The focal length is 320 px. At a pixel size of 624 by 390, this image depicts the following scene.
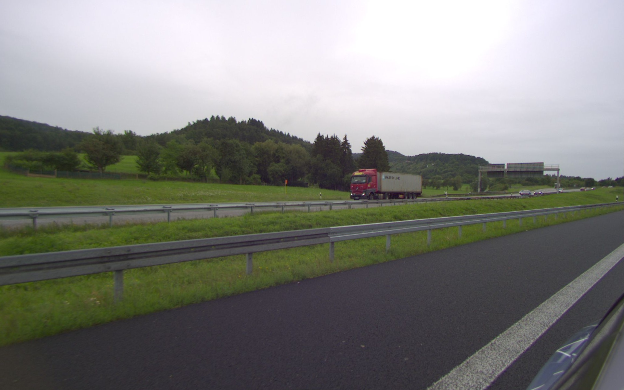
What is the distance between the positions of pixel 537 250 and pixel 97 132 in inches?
2169

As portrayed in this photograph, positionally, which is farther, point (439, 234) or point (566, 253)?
point (439, 234)

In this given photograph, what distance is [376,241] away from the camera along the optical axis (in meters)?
9.58

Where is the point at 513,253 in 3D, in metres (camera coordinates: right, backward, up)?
(5.09, -7.99, -1.48)

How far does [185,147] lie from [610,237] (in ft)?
211

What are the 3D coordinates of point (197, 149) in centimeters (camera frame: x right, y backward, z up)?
(-2117, -6178, 772)

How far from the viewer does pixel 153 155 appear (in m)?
54.8

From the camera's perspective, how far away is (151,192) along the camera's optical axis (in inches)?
1269

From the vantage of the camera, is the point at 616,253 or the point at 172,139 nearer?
the point at 616,253

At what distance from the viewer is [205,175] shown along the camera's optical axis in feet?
213

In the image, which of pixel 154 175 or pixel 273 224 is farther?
pixel 154 175

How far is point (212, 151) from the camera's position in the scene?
66.6 metres

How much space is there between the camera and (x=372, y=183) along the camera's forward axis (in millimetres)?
39681

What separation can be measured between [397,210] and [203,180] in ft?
178

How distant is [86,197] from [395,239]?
2743 cm

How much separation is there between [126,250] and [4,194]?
83.2 feet

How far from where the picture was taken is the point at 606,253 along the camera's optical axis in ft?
26.1

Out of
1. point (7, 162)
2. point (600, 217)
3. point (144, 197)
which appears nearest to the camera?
point (600, 217)

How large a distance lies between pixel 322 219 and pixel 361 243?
224 centimetres

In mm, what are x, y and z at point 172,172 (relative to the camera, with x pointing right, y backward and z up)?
(-24837, -59061, 3361)

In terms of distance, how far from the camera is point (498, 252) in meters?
8.16

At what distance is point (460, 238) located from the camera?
9.95 m

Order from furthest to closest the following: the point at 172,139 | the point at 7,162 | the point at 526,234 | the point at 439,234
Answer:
1. the point at 172,139
2. the point at 7,162
3. the point at 526,234
4. the point at 439,234
